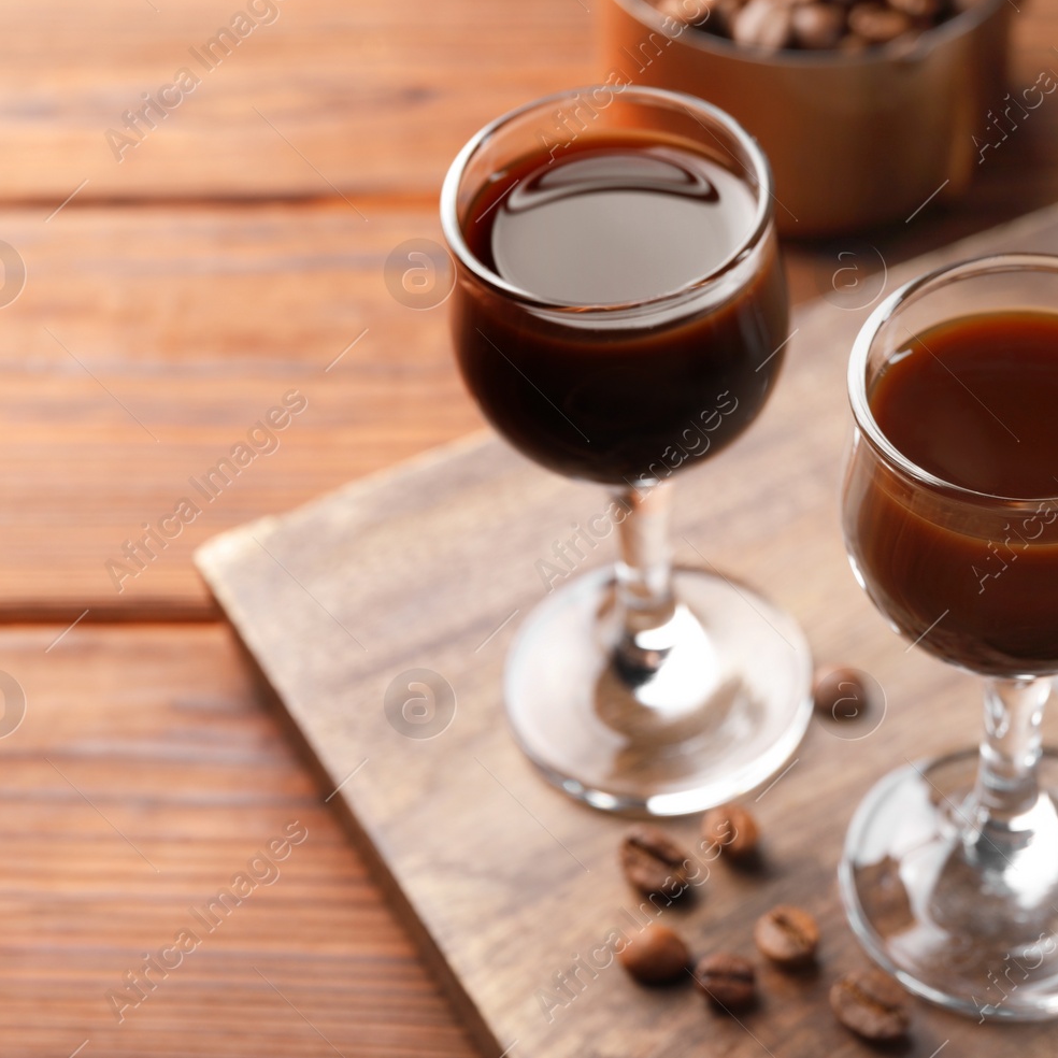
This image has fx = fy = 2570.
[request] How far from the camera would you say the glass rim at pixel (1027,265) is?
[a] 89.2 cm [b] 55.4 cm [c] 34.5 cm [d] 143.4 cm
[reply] c
